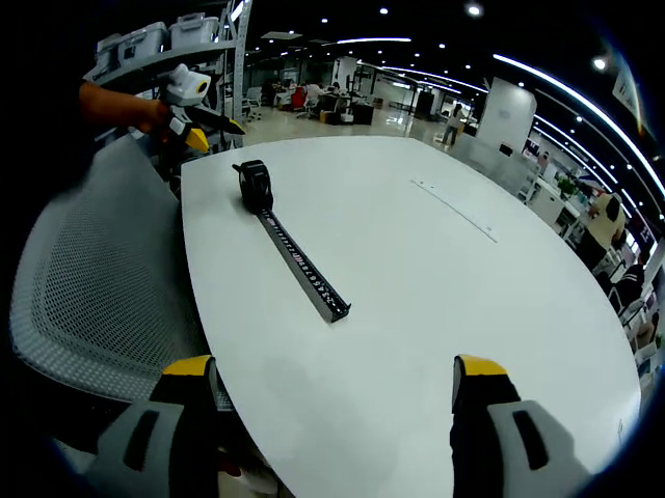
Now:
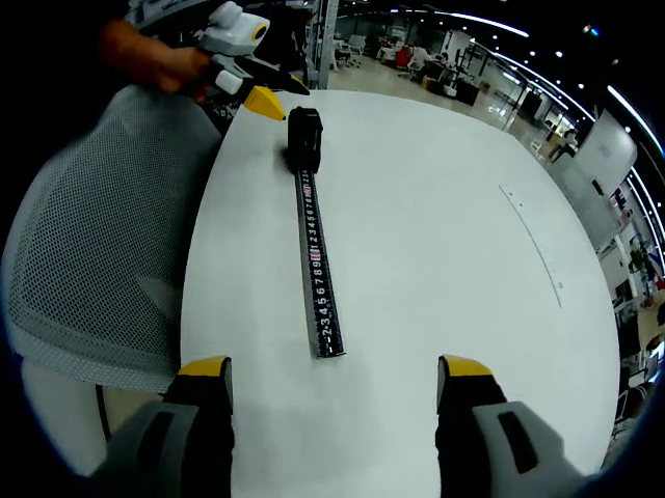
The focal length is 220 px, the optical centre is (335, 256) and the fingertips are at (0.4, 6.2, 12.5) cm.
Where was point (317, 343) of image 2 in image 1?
[327, 311]
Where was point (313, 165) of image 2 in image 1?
[268, 204]
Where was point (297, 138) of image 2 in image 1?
[250, 187]
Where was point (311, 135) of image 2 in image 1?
[263, 181]
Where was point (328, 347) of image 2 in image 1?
[336, 310]
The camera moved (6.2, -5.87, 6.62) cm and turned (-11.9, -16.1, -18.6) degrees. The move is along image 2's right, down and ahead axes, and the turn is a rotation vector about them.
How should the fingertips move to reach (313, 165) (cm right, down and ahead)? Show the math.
In image 1: (268, 204)
Lens distortion: small
Corrected for the turn = (268, 204) rotated by (11.9, 16.1, 18.6) degrees = (357, 146)
Disparity in x = 357 - 313 = 44 px
Pixels from centre = 357 - 335 = 22 px
Depth = (focal length * move right - pixels from centre * move ahead) / disparity = (220 * 6.2 - 22 * 6.62) / 44 = (1364 - 145.64) / 44 = 1218.36 / 44 = 27.7 cm
Right of the camera ~ -3.0 cm
Down from the camera ~ -12.3 cm
From the fingertips = (right, down, depth) - fingertips = (-3.0, -12.3, 27.7) - (0.4, 6.2, 12.5) = (-3.4, -18.5, 15.2) cm
Would closing now pinch that exact spot? no
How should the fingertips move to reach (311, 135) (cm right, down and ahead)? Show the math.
In image 1: (263, 181)
Lens distortion: large, but it mostly cancels out here
Corrected for the turn = (263, 181) rotated by (11.9, 16.1, 18.6) degrees = (359, 119)
Disparity in x = 359 - 311 = 48 px
Pixels from centre = 359 - 335 = 24 px
Depth = (focal length * move right - pixels from centre * move ahead) / disparity = (220 * 6.2 - 24 * 6.62) / 48 = (1364 - 158.88) / 48 = 1205.12 / 48 = 25.1 cm
Right of the camera ~ -3.2 cm
Down from the camera ~ -15.7 cm
From the fingertips = (right, down, depth) - fingertips = (-3.2, -15.7, 25.1) - (0.4, 6.2, 12.5) = (-3.6, -21.9, 12.6) cm
Would closing now pinch that exact spot? no
